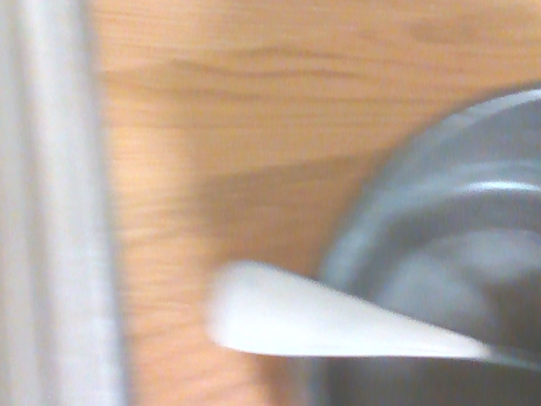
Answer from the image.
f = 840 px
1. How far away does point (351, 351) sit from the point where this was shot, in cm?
Maybe 21.6 centimeters.
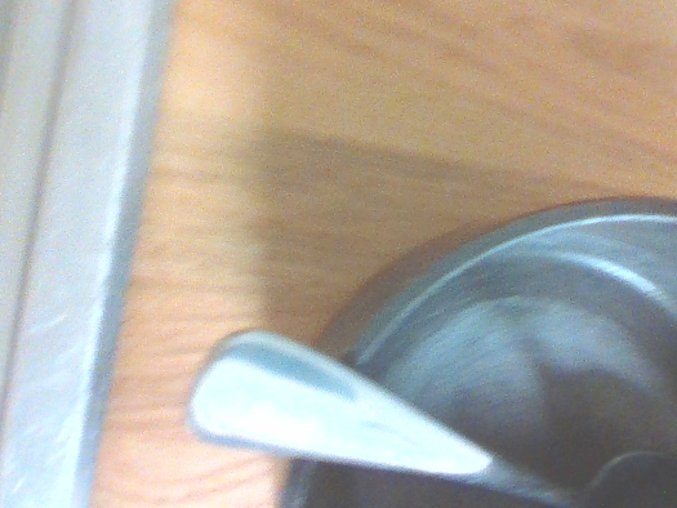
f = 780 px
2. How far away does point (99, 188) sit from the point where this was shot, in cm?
Maybe 22.4 centimeters.
